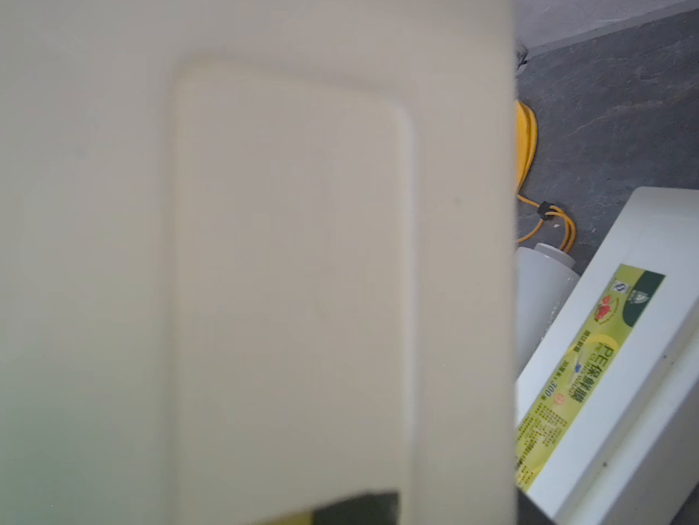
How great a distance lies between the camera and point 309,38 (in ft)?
0.17

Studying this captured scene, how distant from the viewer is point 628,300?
281 millimetres

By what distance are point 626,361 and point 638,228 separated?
0.10 m

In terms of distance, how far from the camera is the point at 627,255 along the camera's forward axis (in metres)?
0.30

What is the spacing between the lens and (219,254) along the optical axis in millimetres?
50

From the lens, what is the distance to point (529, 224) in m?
0.52

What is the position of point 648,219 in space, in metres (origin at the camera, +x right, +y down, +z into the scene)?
(0.227, -0.031, 0.296)

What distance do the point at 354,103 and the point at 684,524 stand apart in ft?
1.22

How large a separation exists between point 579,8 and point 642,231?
450 mm

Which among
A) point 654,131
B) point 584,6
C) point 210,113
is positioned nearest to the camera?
point 210,113

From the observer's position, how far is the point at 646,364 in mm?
254

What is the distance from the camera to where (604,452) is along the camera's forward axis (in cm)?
25.4

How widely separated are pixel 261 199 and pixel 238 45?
0.76 inches

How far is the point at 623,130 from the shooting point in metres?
0.47

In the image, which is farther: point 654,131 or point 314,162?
point 654,131

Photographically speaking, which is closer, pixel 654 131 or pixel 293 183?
pixel 293 183

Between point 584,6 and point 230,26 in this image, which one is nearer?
point 230,26

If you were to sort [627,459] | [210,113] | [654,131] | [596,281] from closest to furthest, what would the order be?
[210,113] → [627,459] → [596,281] → [654,131]

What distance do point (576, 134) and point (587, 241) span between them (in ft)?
0.57

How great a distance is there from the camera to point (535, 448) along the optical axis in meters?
0.28

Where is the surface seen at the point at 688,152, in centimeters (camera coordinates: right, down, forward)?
(33.7, -10.2, 39.1)

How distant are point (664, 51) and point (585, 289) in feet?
1.18

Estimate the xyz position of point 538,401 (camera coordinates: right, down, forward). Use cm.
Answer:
(14.8, 10.1, 30.0)
